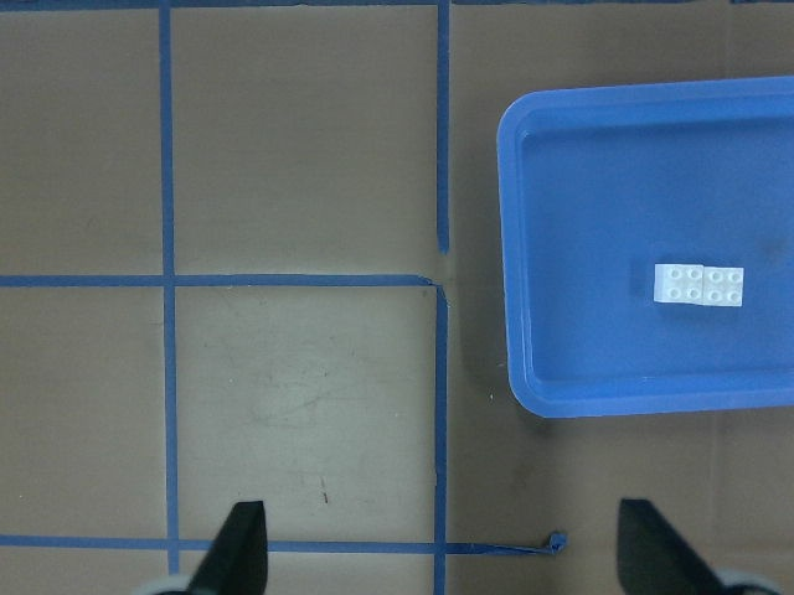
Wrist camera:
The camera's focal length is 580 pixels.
Is the tray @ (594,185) less than 20 cm away from the gripper tips or not? Reply YES or NO.

NO.

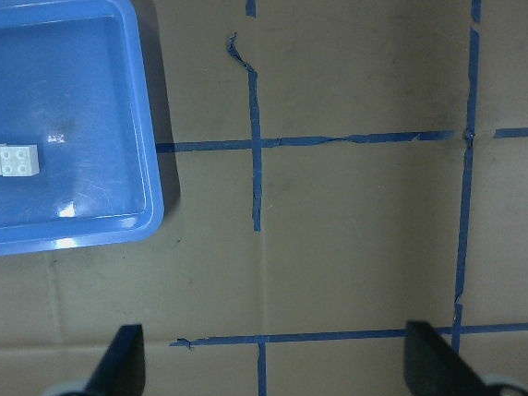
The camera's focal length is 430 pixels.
Is the tray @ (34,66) less than 90 cm away from the gripper tips or not? Reply YES or NO.

YES.

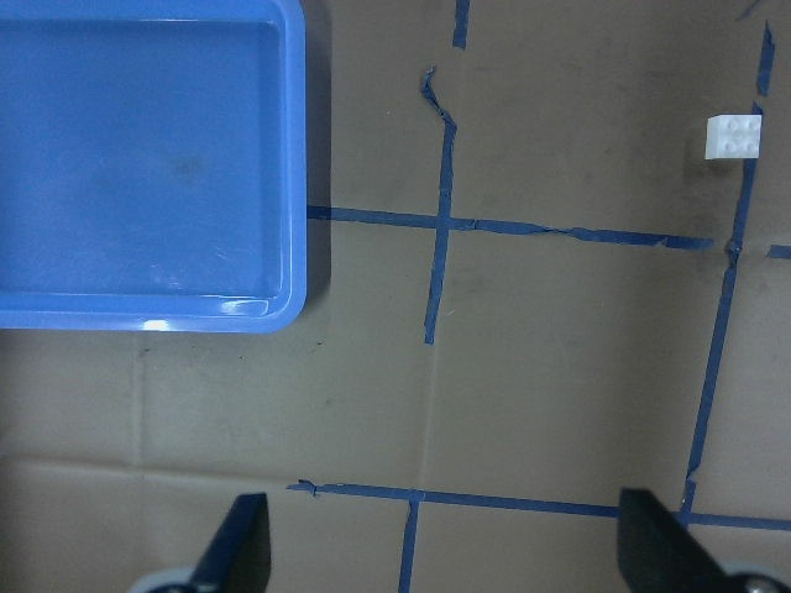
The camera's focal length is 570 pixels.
Is the tray @ (300,184) less than 50 cm away from the gripper tips or not? Reply YES or NO.

YES.

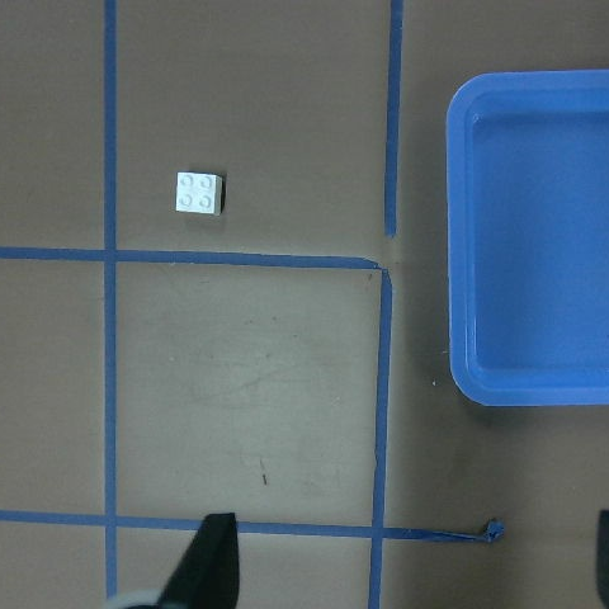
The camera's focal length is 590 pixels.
Is the tray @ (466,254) less than 80 cm away from the gripper tips or not? Reply YES or NO.

YES.

